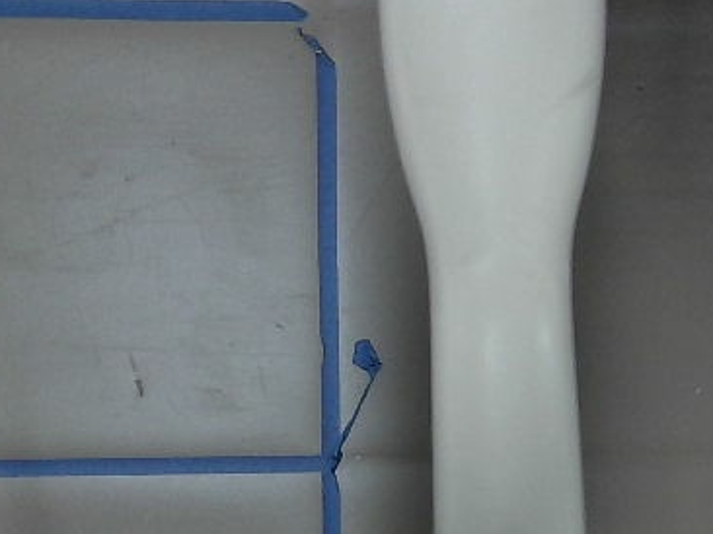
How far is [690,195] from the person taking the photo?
47.0 cm

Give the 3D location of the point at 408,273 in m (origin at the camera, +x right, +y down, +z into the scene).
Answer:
(0.028, 0.004, 0.484)

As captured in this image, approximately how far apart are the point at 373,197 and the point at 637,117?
14.5cm

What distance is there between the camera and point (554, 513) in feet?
0.460

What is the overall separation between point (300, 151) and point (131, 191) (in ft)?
0.296

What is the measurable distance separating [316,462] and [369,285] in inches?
4.12

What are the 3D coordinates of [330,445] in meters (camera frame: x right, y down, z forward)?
(-0.014, 0.099, 0.502)

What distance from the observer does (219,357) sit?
49.7 cm

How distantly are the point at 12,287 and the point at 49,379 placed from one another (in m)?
0.052

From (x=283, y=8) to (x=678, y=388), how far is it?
0.292 m

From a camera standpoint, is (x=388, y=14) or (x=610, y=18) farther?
(x=610, y=18)

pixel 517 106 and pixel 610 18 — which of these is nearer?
pixel 517 106

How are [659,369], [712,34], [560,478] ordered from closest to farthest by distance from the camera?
[560,478], [712,34], [659,369]

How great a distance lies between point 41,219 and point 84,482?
146 millimetres

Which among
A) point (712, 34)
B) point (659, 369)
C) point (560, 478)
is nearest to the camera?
point (560, 478)

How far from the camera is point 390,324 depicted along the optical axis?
0.489m

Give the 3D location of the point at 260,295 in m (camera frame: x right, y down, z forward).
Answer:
(-0.051, 0.015, 0.490)

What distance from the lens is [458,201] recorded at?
0.148 meters

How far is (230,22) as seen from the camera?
468mm

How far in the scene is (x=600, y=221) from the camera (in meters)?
0.474

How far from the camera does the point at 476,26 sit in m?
0.147

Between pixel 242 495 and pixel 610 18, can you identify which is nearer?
pixel 610 18

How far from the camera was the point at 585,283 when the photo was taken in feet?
1.575
